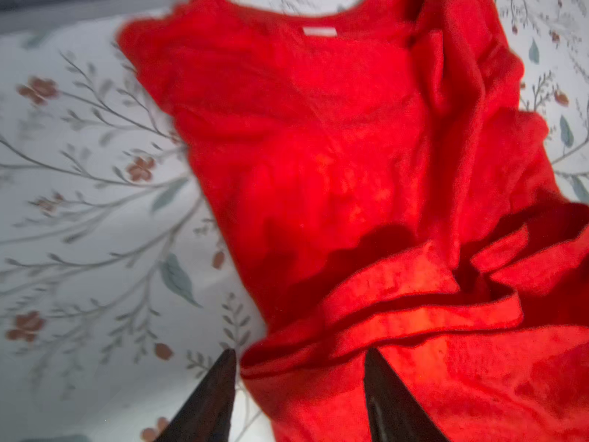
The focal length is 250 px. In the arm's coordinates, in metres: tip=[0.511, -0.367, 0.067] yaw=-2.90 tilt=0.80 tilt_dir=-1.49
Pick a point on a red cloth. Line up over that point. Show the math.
Red cloth: at (407, 238)
Going straight down, the gripper lands at: (287, 353)
Offset right in the picture ≈ 0.074 m
Offset up in the picture ≈ 0.057 m
Picture right, in the arm's axes = (cos(yaw), sin(yaw)) = (cos(-2.90), sin(-2.90)) = (-0.971, -0.239)
Picture up, in the arm's axes = (-sin(yaw), cos(yaw)) = (0.239, -0.971)
Move = offset right × picture right + offset up × picture up = 0.074 × (-0.971, -0.239) + 0.057 × (0.239, -0.971) = (-0.058, -0.073) m
Target = tip + move = (0.511, -0.367) + (-0.058, -0.073) = (0.453, -0.440) m
Length of the move = √((-0.058)² + (-0.073)²) = 0.093 m
Lined up before moving (within 0.02 m)? 0.093 ≥ 0.02, so no
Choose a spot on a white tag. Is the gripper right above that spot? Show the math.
White tag: at (316, 31)
Going straight down, the gripper lands at: (287, 353)
Offset right in the picture ≈ 0.022 m
Offset up in the picture ≈ 0.213 m
Picture right, in the arm's axes = (cos(yaw), sin(yaw)) = (cos(-2.90), sin(-2.90)) = (-0.971, -0.239)
Picture up, in the arm's axes = (-sin(yaw), cos(yaw)) = (0.239, -0.971)
Move = offset right × picture right + offset up × picture up = 0.022 × (-0.971, -0.239) + 0.213 × (0.239, -0.971) = (0.030, -0.212) m
Target = tip + move = (0.511, -0.367) + (0.030, -0.212) = (0.541, -0.579) m
Length of the move = √(0.030² + (-0.212)²) = 0.214 m
Lined up (within 0.02 m)? 0.214 ≥ 0.02, so no
